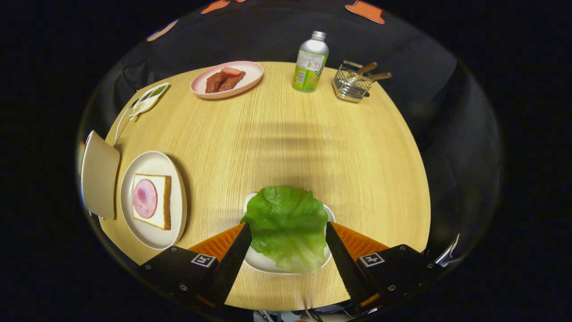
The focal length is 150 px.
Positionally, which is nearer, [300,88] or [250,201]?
[250,201]

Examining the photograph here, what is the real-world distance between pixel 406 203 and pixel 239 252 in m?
0.32

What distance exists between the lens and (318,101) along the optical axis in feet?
1.03

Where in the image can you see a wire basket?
(353,82)

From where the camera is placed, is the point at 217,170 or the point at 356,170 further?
the point at 356,170

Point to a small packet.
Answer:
(148,99)

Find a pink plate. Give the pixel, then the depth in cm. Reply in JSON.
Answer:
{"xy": [250, 74], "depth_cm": 33.3}

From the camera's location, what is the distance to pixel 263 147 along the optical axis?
0.806 ft

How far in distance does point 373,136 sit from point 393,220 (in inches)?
8.41

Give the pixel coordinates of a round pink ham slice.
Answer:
(145, 198)

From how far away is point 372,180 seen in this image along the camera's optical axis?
0.800 feet

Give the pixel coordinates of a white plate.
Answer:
[154,237]

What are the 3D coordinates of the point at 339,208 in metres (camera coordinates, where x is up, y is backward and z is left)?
(-0.075, -0.216, -0.079)

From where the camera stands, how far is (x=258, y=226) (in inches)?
6.80

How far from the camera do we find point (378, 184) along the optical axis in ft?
0.79

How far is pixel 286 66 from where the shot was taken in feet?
1.28

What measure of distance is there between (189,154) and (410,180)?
473 mm

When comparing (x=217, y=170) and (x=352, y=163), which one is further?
(x=352, y=163)

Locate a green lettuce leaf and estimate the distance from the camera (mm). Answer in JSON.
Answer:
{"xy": [288, 226], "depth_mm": 180}

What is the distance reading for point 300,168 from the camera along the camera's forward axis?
0.24m

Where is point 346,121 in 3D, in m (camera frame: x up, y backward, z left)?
(0.116, -0.298, -0.127)

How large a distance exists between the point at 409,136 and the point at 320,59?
345 millimetres

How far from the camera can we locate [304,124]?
27.8 centimetres
